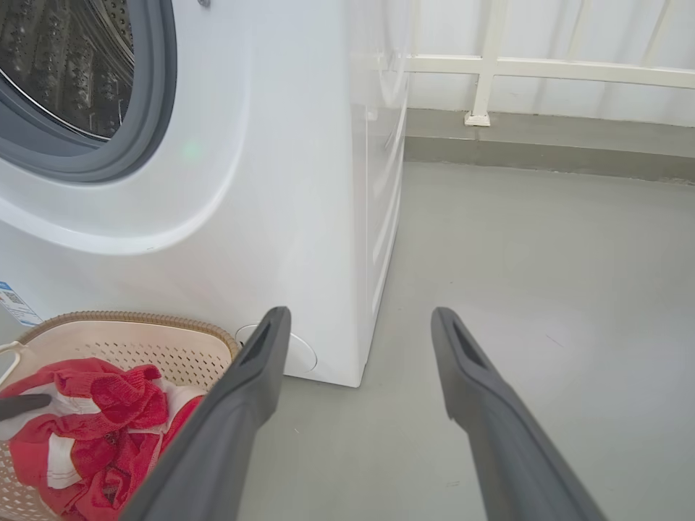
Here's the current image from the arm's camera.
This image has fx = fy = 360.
- Determine whether the spot at pixel 524,153 or the spot at pixel 229,324 is closer to the camera.
- the spot at pixel 229,324
- The spot at pixel 397,255 is less than 1.8 meters from camera, true? (Y/N)
- Y
- I'm trying to tell which is farther from the camera, the spot at pixel 627,357 or the spot at pixel 575,275.
- the spot at pixel 575,275
- How far would I have to move to get from the spot at pixel 229,324 to the spot at pixel 457,40 in a straight line?
- about 1.085 meters
- At what distance from the camera does the spot at pixel 457,40 appear?
- about 1.092 meters
